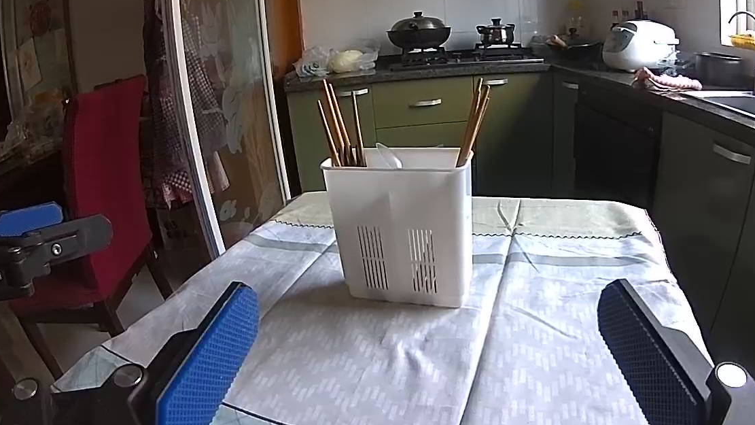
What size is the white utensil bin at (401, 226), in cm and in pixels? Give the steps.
Physical size ≈ 16.4 cm
Edges: (396, 148), (396, 300)
Apparent size = 300 - 148 = 152 px
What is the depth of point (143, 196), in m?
1.21
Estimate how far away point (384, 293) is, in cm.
44.3
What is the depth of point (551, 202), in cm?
65.1
